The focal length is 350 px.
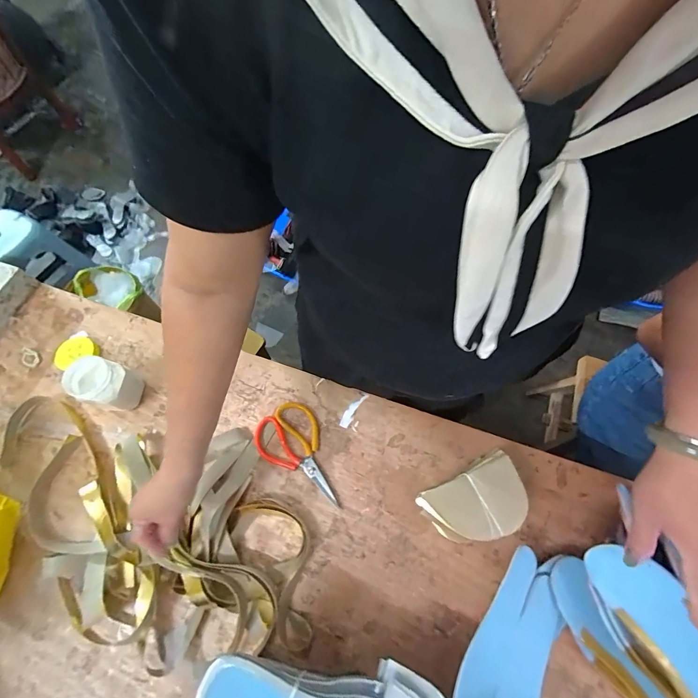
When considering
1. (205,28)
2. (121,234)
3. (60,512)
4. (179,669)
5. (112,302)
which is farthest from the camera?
(121,234)

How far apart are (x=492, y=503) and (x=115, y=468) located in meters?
0.593

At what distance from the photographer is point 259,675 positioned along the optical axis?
1.162 ft

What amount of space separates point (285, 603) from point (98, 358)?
48.3 centimetres

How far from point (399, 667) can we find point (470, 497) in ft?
0.693

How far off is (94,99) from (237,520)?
2.681 m

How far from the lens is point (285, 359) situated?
1.419 m

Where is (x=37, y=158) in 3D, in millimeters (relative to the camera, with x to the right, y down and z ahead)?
(-1734, -1061, 1922)

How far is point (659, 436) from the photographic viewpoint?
348 millimetres

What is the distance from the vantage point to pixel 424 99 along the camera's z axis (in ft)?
0.474

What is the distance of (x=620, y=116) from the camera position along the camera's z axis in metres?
0.135

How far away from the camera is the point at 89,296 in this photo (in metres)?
1.282

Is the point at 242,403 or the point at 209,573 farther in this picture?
the point at 242,403

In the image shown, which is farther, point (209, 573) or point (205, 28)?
point (209, 573)

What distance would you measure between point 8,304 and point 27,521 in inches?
17.39

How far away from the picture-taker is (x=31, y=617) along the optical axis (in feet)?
1.636

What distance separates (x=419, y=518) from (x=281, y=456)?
248 mm

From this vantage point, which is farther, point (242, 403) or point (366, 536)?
point (242, 403)

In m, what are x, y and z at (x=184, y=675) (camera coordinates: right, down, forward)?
(-0.221, 0.439, 0.464)

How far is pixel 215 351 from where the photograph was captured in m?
0.383

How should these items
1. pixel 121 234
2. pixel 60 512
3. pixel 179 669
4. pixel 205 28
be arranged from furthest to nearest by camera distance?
pixel 121 234 > pixel 60 512 > pixel 179 669 > pixel 205 28

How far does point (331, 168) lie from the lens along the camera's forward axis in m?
0.264

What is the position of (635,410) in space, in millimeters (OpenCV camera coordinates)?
(614, 131, 738)
